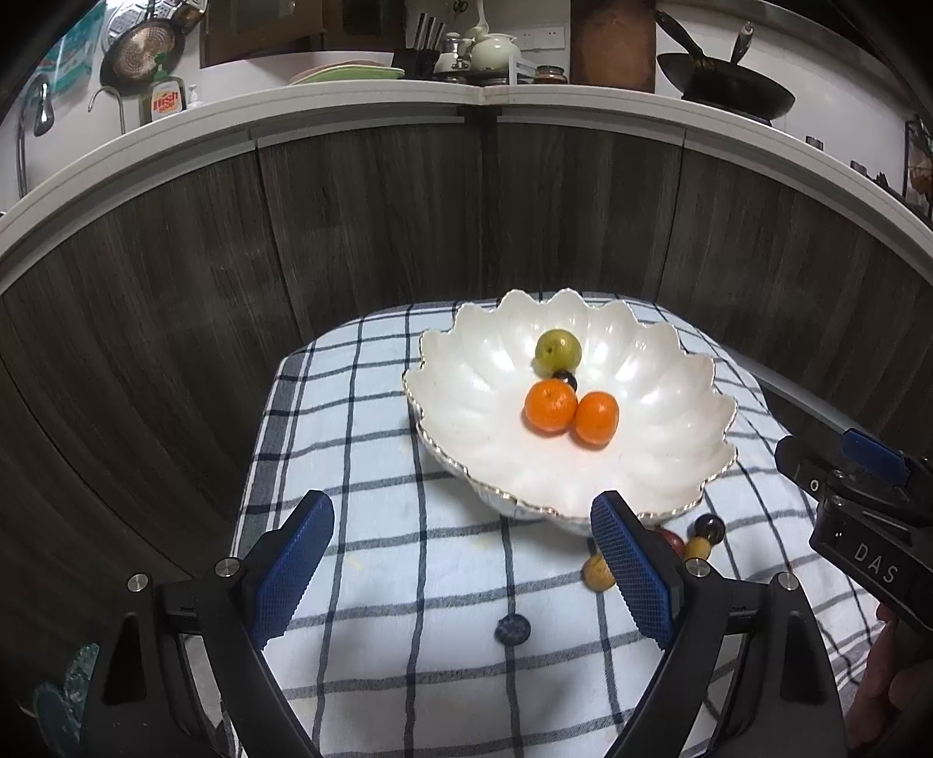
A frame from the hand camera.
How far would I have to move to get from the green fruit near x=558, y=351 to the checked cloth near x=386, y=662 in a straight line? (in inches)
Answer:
The green fruit near x=558, y=351 and the checked cloth near x=386, y=662 sit about 11.9 in from each other.
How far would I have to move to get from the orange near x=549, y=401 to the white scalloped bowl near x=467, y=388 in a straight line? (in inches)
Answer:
The orange near x=549, y=401 and the white scalloped bowl near x=467, y=388 sit about 3.4 in from each other.
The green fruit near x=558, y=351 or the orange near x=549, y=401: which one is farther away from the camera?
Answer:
Comparing how far the green fruit near x=558, y=351 and the orange near x=549, y=401 are from the camera, the farther is the green fruit.
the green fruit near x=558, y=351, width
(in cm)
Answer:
To grasp the green fruit near x=558, y=351, the gripper must open about 4.7 cm.
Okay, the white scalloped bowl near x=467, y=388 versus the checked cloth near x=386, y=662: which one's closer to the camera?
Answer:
Of the white scalloped bowl near x=467, y=388 and the checked cloth near x=386, y=662, the one in front from the camera's view is the checked cloth.
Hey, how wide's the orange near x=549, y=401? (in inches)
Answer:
Measured across, the orange near x=549, y=401 comes to 1.8 in.
